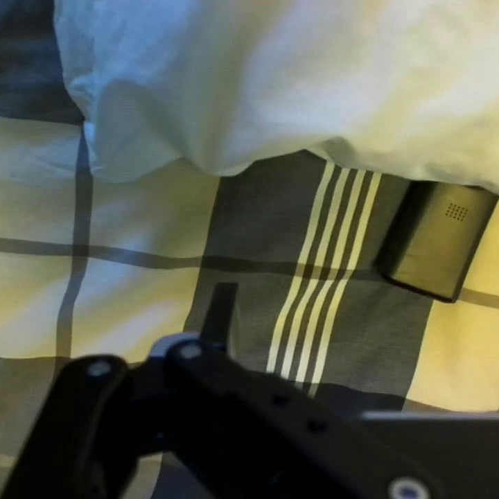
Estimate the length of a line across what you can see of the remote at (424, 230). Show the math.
Real span ~ 5.3 cm
Opposite edges: (393, 218), (475, 251)
Apparent span = sqrt((475 - 393)**2 + (251 - 218)**2) = 88 px
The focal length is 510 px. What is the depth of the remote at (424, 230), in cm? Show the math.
Depth = focal length * real span / apparent span = 510 * 5.3 / 88 = 30.7 cm
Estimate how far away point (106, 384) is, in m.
0.10
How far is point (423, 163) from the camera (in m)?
0.24
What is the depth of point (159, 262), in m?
0.32
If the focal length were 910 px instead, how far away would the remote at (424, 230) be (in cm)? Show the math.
Depth = focal length * real span / apparent span = 910 * 5.3 / 88 = 54.8 cm
